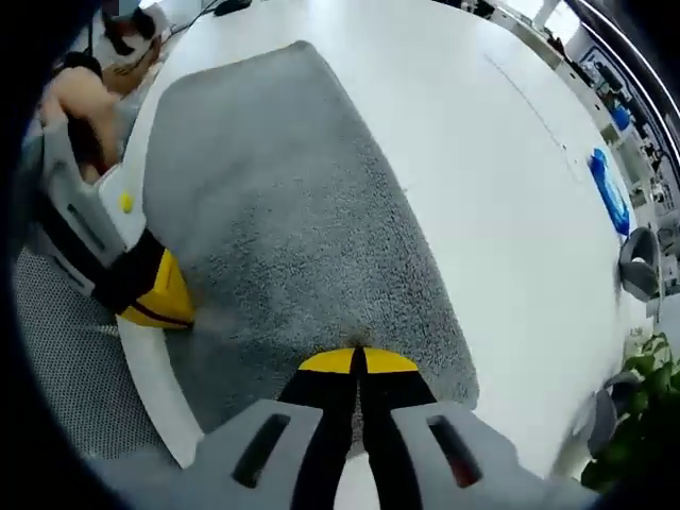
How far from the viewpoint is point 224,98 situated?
146 millimetres

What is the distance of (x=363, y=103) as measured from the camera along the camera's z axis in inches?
6.41

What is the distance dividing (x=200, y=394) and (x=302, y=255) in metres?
0.115

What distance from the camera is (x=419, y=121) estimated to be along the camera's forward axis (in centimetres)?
16.5

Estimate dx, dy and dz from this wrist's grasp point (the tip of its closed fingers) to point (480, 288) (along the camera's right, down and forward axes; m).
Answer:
(0.079, -0.027, 0.009)

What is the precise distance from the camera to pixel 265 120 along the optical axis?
141 mm

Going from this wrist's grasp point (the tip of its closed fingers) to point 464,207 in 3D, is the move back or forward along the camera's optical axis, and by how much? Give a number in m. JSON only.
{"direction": "forward", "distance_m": 0.022}

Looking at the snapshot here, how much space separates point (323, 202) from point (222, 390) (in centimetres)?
12.9

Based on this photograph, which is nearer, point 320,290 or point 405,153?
point 320,290

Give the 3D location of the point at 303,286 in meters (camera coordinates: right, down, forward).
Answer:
(-0.025, 0.020, 0.114)

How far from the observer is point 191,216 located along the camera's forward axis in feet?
0.393

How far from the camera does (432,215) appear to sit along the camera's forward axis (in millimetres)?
145

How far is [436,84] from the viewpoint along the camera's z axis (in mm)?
185

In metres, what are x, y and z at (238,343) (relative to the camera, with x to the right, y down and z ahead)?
(-0.062, 0.053, 0.104)

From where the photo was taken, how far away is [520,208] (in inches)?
6.22

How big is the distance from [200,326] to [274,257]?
0.065 metres

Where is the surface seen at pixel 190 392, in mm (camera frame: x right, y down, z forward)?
(-105, 94, 94)

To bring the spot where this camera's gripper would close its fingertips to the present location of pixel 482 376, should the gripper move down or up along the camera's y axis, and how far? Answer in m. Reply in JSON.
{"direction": "down", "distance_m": 0.038}

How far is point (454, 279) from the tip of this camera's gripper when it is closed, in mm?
66

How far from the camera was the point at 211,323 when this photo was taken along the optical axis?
10.6cm

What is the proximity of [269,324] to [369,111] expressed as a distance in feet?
0.567

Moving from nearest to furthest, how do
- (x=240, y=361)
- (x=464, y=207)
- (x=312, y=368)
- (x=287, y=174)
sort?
(x=312, y=368) → (x=240, y=361) → (x=287, y=174) → (x=464, y=207)

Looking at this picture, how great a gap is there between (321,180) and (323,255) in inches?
1.79

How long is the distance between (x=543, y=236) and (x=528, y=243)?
3.0cm

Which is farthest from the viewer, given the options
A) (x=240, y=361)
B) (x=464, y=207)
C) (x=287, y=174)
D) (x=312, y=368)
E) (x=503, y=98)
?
(x=503, y=98)

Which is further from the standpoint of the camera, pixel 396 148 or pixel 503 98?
pixel 503 98

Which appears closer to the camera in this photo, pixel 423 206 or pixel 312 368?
pixel 312 368
